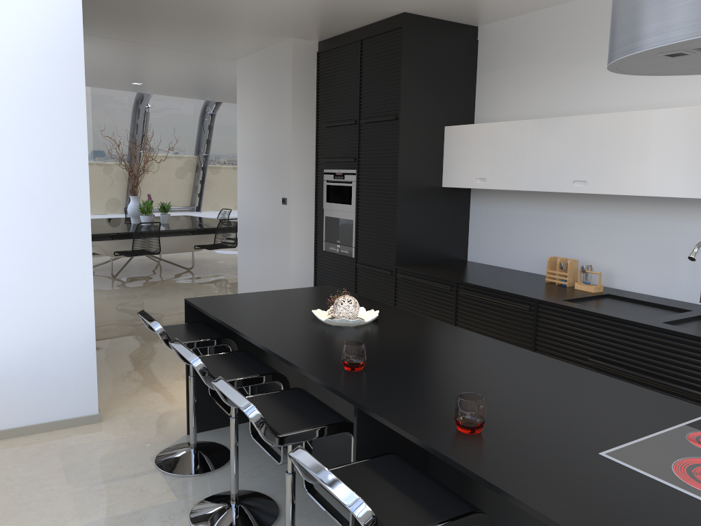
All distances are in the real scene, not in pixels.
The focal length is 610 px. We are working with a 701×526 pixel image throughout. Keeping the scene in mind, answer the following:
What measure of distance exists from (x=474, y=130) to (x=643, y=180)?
5.04 ft

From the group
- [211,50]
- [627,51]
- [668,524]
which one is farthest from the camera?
[211,50]

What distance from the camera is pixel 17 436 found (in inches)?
144

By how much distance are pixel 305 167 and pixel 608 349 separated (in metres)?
3.60

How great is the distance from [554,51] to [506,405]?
136 inches

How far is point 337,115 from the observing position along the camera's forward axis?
5.78 metres

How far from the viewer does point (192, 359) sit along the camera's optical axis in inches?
98.5

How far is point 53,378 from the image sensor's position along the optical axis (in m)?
3.74

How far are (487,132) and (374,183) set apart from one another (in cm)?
108

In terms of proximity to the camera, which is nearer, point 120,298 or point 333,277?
point 333,277

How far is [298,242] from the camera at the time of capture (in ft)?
20.3

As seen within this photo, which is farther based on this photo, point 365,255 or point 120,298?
point 120,298

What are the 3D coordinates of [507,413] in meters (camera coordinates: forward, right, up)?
(1.97, 0.51, -0.49)

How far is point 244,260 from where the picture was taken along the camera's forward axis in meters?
7.27

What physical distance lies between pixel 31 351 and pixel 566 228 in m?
3.77

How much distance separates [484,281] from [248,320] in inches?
79.9

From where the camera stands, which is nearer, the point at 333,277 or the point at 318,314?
the point at 318,314

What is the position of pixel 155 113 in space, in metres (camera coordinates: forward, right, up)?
(11.89, -3.83, 2.93)

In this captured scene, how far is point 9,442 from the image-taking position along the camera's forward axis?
3595mm

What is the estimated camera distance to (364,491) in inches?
66.5

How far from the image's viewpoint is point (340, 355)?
2556 millimetres

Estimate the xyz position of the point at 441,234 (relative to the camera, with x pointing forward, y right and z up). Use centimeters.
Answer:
(534, 80, 25)

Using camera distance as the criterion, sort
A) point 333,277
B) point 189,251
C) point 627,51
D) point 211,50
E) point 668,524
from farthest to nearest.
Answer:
point 189,251 → point 211,50 → point 333,277 → point 627,51 → point 668,524
